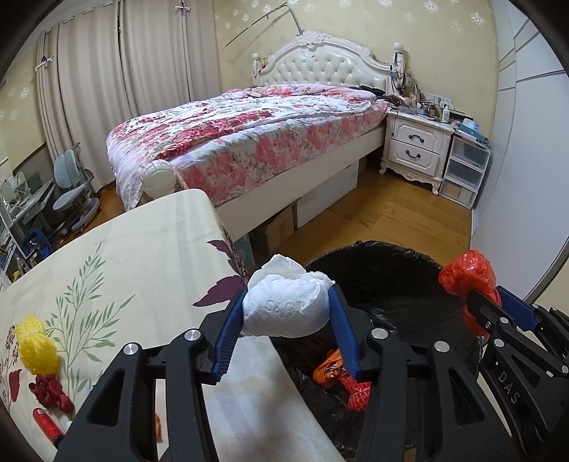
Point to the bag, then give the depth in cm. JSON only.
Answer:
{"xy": [468, 275], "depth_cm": 11.7}

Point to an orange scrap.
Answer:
(329,368)

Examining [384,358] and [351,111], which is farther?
[351,111]

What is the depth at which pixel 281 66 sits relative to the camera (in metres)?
1.978

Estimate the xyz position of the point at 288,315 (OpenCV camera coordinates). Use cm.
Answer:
(0.1, 3.7, 10.3)

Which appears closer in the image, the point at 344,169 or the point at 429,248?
the point at 429,248

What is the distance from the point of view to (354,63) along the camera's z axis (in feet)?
4.891

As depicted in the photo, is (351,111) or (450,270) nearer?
(450,270)

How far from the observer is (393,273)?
0.304 meters

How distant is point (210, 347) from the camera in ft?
0.226

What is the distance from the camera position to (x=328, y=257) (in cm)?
29.4

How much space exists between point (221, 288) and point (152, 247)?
0.381 ft

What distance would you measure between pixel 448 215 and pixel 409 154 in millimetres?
548

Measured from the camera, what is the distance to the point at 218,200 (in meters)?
0.666

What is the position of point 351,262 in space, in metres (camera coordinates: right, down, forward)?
(0.096, 0.034, 0.310)

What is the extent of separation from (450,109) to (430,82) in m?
0.298

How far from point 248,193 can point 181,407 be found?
2.451ft

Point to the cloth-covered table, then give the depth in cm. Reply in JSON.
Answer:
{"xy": [149, 249], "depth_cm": 22.5}

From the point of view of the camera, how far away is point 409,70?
124.7 centimetres

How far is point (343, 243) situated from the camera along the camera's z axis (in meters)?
1.113
